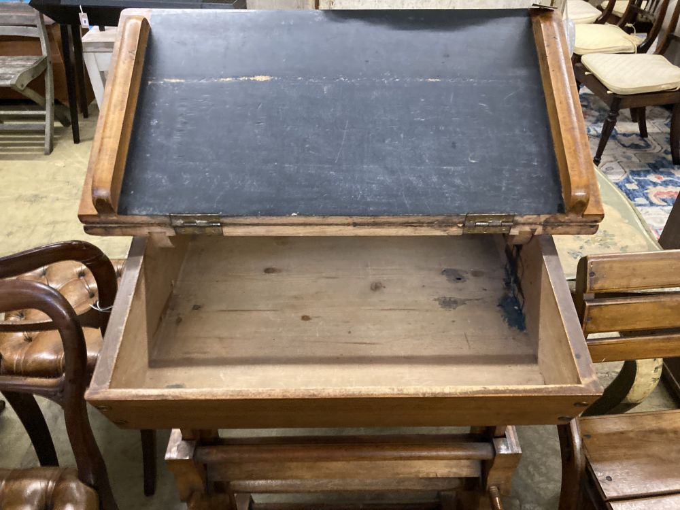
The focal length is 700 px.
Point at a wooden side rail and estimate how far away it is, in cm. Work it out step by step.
Pixel: (564, 111)
Edge pixels: (545, 9), (582, 215)
Size in the image = sqrt((582 - 545)^2 + (215 - 9)^2) = 209 px
Actual size: about 28.1 cm
Distance from the camera = focal length * actual size / size in the image = 700 * 28.1 / 209 = 94.1 cm
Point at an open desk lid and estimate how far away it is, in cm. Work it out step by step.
Pixel: (340, 127)
Edge pixels: (99, 127), (581, 123)
Size in the image = sqrt((581 - 99)^2 + (127 - 123)^2) = 482 px
Actual size: about 66.0 cm
Distance from the camera = focal length * actual size / size in the image = 700 * 66.0 / 482 = 95.9 cm
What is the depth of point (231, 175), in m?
0.94
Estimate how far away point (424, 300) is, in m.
1.10
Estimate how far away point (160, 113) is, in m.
0.97
